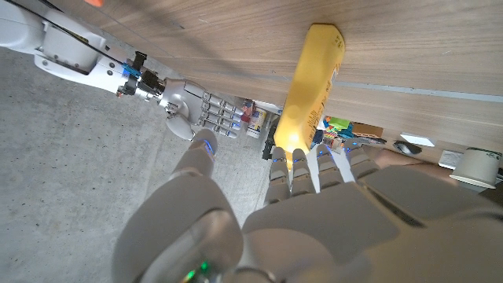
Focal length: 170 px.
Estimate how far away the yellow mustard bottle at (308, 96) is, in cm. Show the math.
Real size ≈ 5.4 cm
Opposite edges: (288, 90), (325, 102)
Size in the image = √((325 - 288)² + (102 - 90)²) = 39 px
Depth = focal length × real size / size in the image = 170 × 5.4 / 39 = 23.5 cm
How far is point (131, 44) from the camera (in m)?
0.685
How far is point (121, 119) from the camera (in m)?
0.761
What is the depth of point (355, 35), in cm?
22.3
